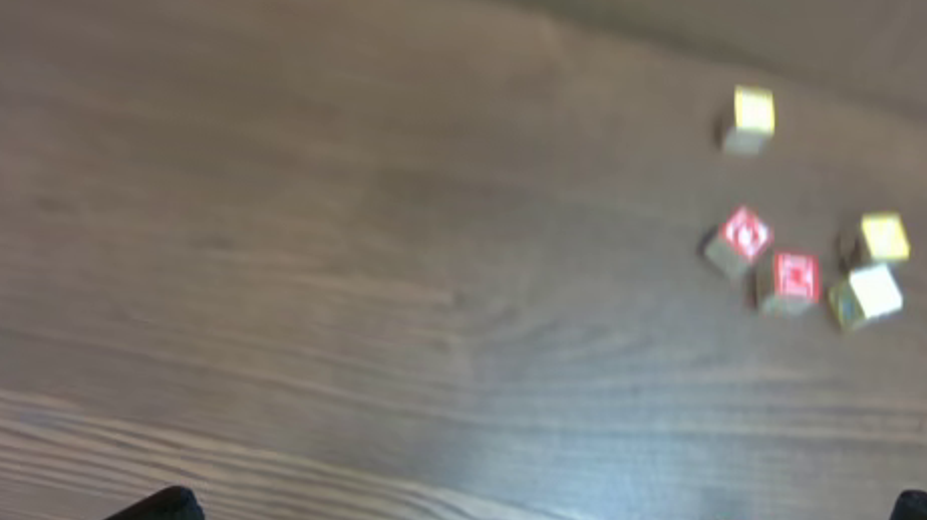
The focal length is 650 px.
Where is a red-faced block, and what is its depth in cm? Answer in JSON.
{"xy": [737, 245], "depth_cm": 43.2}
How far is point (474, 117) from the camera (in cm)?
47.9
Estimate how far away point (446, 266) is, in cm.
43.3
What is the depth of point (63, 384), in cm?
37.2
